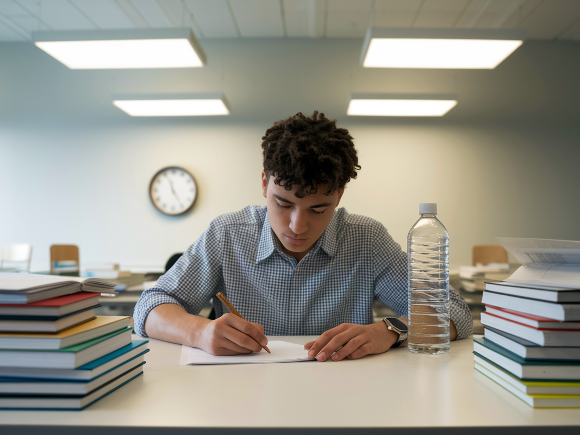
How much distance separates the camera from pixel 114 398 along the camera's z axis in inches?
26.1

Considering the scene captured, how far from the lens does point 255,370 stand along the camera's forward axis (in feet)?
2.66

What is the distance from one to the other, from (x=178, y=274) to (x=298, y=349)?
1.71 feet

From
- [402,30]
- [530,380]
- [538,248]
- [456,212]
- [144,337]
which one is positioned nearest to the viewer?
[530,380]

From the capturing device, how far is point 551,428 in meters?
0.53

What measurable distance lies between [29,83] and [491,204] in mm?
5722

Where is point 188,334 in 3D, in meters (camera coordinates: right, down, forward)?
(-0.25, 0.29, 1.01)

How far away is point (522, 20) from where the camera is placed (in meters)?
4.28

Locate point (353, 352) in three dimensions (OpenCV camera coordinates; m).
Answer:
(0.14, 0.30, 0.91)

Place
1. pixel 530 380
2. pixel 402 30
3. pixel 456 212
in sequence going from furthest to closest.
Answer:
pixel 456 212 → pixel 402 30 → pixel 530 380

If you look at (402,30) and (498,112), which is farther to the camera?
(498,112)

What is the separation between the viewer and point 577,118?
4713mm

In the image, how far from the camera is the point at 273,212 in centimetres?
117

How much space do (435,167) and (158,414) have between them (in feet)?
15.3

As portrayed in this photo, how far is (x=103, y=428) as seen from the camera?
0.56 m

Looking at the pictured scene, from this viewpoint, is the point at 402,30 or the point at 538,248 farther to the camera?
the point at 402,30

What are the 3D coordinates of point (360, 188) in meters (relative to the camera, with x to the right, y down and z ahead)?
(0.84, -0.34, 4.77)

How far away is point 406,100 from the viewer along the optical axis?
3605mm

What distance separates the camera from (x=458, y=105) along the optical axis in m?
4.72

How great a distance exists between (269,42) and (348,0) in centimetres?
119

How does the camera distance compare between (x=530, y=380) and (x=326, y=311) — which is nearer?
(x=530, y=380)

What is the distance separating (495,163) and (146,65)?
3.90m

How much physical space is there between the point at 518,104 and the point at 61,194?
5539 millimetres
